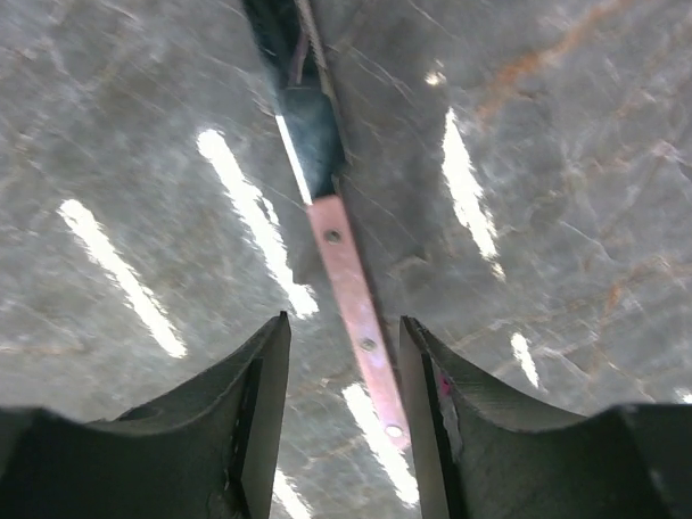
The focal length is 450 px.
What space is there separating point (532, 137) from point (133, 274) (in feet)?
0.48

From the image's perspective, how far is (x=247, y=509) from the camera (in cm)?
8.9

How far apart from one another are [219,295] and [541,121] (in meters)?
0.12

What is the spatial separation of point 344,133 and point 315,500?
181 millimetres

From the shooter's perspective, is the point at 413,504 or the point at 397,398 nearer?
the point at 397,398

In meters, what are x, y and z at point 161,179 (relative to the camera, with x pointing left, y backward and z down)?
(0.062, -0.149, -0.027)

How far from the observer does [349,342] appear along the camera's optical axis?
0.17m

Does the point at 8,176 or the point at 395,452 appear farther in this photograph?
the point at 395,452

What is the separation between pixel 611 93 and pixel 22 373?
0.25 m

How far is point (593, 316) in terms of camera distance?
0.539 ft

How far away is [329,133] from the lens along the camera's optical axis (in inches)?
5.43

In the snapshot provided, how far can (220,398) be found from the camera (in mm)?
81

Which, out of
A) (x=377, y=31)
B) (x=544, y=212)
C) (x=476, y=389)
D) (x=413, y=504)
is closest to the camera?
(x=476, y=389)

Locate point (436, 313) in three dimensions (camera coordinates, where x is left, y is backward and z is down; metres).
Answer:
(-0.034, -0.167, 0.020)

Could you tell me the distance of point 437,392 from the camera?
0.297 ft

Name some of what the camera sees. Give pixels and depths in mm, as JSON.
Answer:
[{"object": "pinkish-brown handle", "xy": [352, 297], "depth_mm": 165}]

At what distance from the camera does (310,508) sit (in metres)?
0.23

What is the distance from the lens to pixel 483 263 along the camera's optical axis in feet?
0.51
